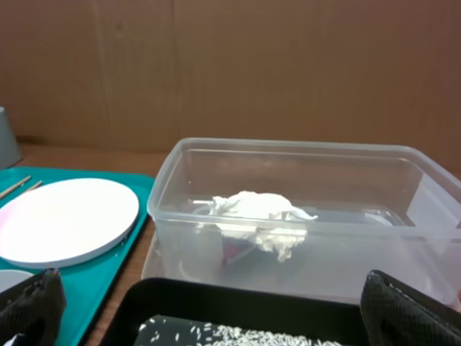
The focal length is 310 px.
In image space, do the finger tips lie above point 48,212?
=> no
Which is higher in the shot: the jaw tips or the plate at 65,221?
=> the plate at 65,221
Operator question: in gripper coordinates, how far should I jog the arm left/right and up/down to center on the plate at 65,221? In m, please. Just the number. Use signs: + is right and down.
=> -0.200, 0.165
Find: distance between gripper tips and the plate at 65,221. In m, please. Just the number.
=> 0.383
